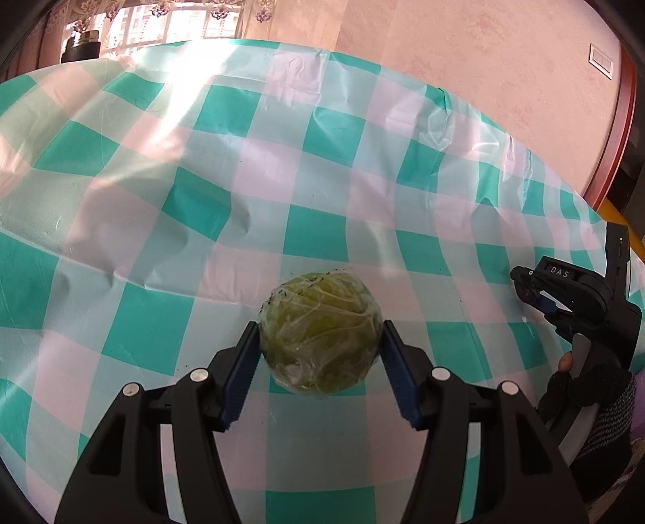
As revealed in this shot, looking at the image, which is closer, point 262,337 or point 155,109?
point 262,337

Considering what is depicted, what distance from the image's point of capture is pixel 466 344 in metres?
0.170

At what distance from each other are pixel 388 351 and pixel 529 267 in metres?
0.305

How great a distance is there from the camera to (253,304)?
0.525 ft

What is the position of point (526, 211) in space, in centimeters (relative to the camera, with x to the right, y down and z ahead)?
(31.4, -8.2, 27.8)

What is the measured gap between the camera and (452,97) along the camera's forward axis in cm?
21.6

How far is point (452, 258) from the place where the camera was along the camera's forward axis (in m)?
0.251

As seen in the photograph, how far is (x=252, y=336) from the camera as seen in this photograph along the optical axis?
0.329 ft

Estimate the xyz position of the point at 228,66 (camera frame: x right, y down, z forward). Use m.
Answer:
(-0.096, -0.205, 0.182)

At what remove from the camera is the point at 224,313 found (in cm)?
15.0

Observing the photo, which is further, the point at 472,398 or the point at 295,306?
the point at 295,306

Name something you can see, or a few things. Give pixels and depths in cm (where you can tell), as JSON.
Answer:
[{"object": "dark jar", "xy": [80, 46]}, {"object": "pink wall", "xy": [483, 61]}, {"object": "checked tablecloth", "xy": [201, 161], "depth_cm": 19.4}]

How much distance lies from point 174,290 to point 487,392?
0.184 metres

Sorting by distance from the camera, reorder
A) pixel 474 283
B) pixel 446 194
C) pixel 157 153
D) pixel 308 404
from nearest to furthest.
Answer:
pixel 308 404
pixel 157 153
pixel 474 283
pixel 446 194

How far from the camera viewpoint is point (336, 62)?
193 mm

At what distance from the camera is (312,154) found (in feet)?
0.755

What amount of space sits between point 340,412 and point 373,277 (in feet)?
0.376

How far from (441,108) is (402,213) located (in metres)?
0.138
